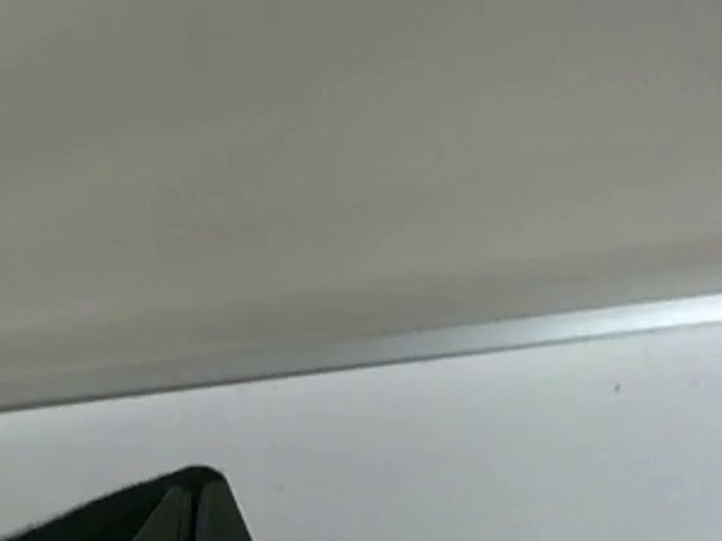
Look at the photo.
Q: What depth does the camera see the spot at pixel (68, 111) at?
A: approximately 0.495m
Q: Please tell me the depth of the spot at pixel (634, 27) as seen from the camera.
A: approximately 0.456m
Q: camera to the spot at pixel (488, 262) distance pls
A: approximately 0.612m
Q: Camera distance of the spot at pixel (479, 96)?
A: approximately 0.492m
